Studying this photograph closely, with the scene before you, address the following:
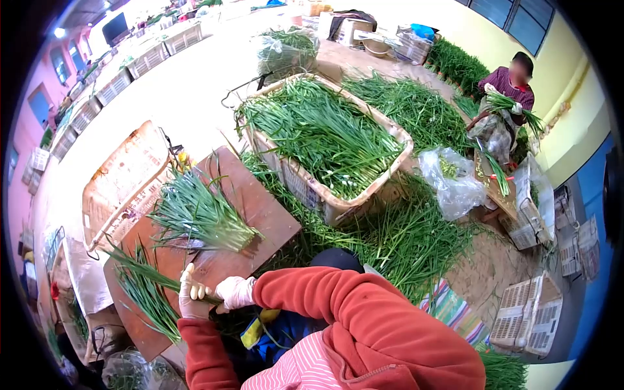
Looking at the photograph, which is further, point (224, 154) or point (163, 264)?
point (224, 154)

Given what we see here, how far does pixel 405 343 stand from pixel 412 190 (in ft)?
3.365

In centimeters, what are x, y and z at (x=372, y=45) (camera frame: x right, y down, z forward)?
(65.6, -172.3, 170.2)

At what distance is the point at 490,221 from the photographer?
0.967 meters

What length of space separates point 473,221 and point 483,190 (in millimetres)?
345

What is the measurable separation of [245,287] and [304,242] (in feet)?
1.574

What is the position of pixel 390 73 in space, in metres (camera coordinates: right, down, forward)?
(0.782, -1.283, 1.658)

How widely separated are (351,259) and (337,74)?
172.4 cm

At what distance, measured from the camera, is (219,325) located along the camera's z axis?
2.000 ft

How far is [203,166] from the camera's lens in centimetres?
61.7

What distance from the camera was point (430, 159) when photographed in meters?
1.008

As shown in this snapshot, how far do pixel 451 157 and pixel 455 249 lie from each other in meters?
0.594

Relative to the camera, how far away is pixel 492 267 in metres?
0.881

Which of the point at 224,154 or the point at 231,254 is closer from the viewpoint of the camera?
the point at 231,254

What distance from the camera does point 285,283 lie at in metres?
0.343

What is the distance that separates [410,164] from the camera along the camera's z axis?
1155 mm

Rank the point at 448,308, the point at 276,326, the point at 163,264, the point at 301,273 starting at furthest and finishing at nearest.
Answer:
the point at 448,308
the point at 276,326
the point at 163,264
the point at 301,273

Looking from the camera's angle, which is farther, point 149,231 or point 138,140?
point 138,140

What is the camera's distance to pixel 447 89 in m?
1.732

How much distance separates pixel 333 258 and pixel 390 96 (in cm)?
136.6

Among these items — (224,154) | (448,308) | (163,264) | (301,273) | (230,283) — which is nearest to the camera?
(301,273)

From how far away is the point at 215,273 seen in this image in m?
0.473

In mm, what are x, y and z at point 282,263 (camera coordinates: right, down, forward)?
(-128, 267, 769)
